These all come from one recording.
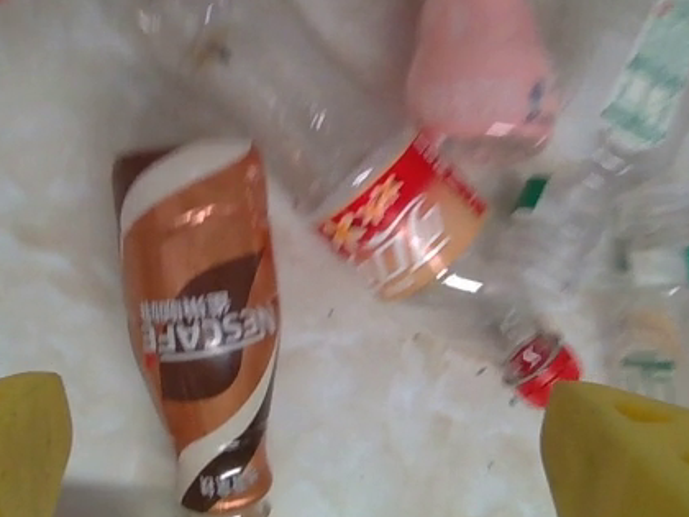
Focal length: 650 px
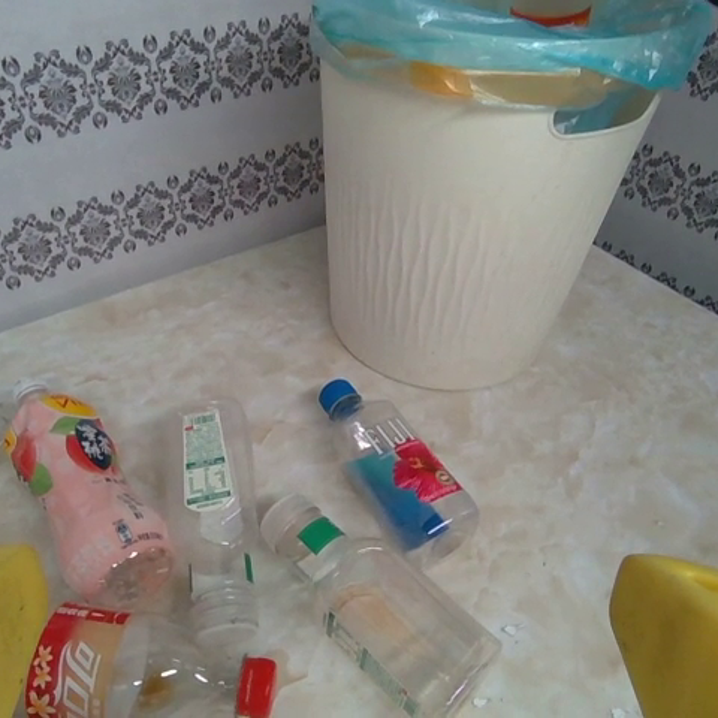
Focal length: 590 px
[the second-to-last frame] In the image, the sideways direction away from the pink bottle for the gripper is left.
